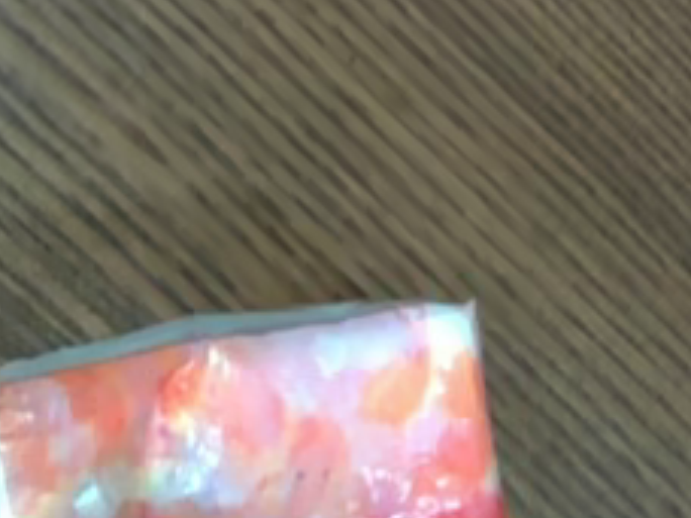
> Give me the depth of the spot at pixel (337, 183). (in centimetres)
12.8 cm
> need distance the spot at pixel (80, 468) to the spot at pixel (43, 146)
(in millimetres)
44 mm
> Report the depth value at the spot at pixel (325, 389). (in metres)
0.096 m
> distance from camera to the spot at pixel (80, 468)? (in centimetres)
8.7 cm
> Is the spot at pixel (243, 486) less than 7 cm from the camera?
No
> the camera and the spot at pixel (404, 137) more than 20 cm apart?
No
